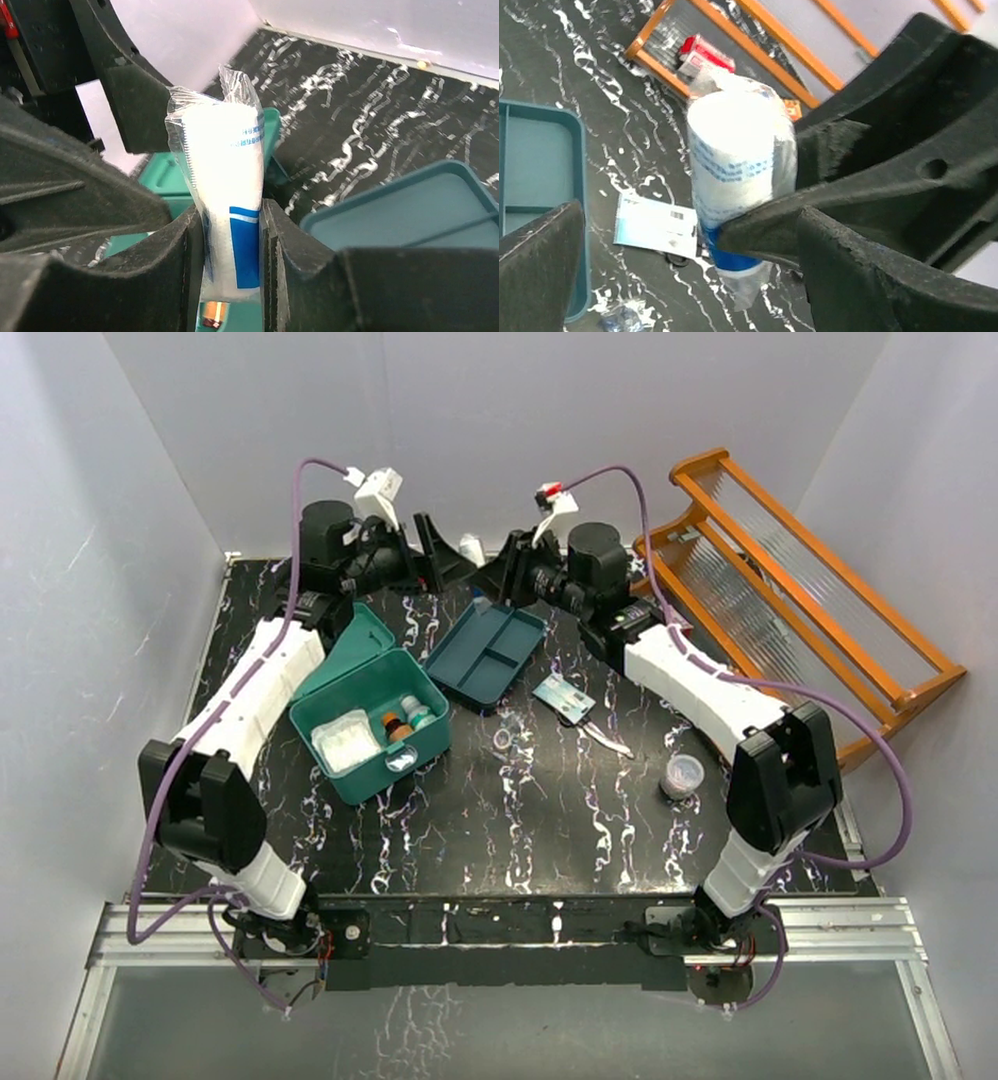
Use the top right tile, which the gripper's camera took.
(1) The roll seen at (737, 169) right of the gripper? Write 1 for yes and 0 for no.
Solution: 1
